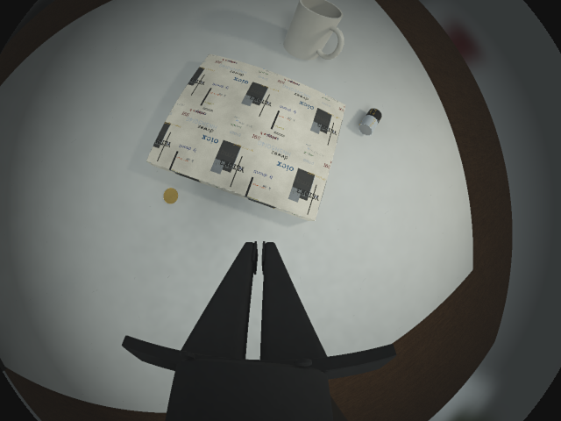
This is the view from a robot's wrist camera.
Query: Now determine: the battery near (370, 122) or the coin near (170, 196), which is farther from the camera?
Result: The battery is more distant.
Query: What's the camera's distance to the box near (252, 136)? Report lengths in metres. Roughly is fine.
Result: It's roughly 0.24 metres from the lens.
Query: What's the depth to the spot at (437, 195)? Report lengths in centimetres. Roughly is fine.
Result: I'd estimate 35 centimetres.
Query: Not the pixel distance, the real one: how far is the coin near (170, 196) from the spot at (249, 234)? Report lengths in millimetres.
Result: Somewhere around 118 millimetres.
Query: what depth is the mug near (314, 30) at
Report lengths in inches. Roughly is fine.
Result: The camera is 9 inches from the mug near (314, 30).
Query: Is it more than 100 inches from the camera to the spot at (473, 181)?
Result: nope
